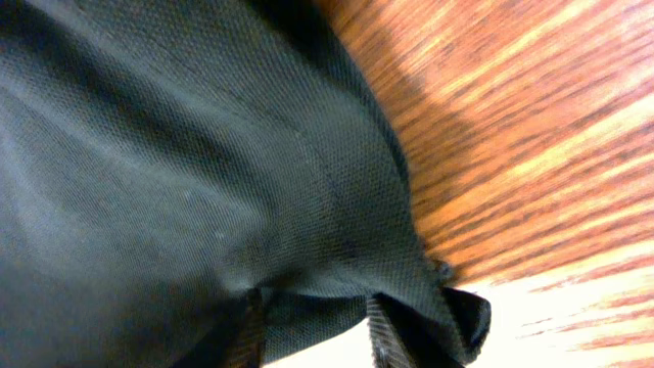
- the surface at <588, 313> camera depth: 74 mm
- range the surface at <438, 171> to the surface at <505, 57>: 24 mm
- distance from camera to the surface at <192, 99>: 75 mm
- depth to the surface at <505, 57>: 54 mm
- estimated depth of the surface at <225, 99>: 72 mm
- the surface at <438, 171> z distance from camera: 69 mm
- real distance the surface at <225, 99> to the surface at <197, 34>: 14 mm
